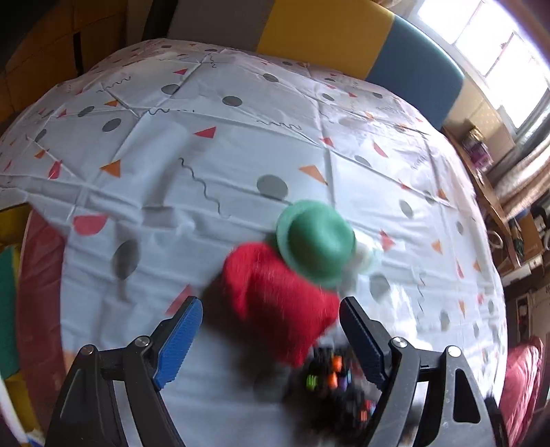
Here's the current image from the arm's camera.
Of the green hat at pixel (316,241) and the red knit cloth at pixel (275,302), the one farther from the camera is the green hat.
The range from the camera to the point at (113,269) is five inches.
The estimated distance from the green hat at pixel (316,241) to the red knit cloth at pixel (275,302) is two inches.
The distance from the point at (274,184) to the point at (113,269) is six inches.
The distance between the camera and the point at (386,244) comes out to eight inches.
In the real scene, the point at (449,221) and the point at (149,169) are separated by eighteen inches, point to point.
